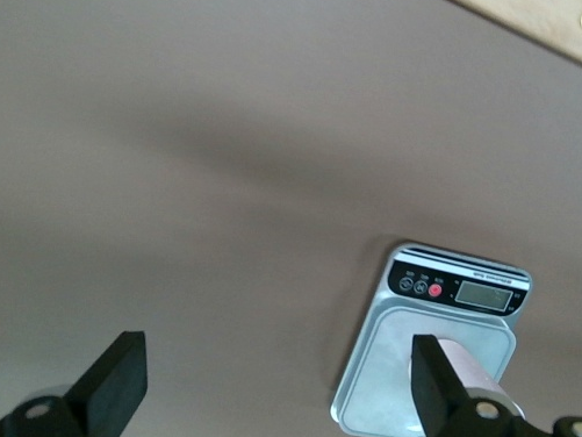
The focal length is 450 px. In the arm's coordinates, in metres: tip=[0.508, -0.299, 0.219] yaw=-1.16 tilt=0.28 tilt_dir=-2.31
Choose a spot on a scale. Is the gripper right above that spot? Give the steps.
Scale: at (464, 299)
Where the gripper would land: (264, 159)
Offset right in the picture ≈ 0.176 m
Offset up in the picture ≈ -0.137 m
Picture right, in the arm's axes = (cos(yaw), sin(yaw)) = (cos(-1.16), sin(-1.16)) = (0.399, -0.917)
Picture up, in the arm's axes = (-sin(yaw), cos(yaw)) = (0.917, 0.399)
Move = offset right × picture right + offset up × picture up = 0.176 × (0.399, -0.917) + (-0.137) × (0.917, 0.399) = (-0.055, -0.216) m
Goal = tip + move = (0.508, -0.299) + (-0.055, -0.216) = (0.453, -0.515) m
Distance to move = √((-0.055)² + (-0.216)²) = 0.223 m
Lined up (within 0.02 m)? 0.223 ≥ 0.02, so no
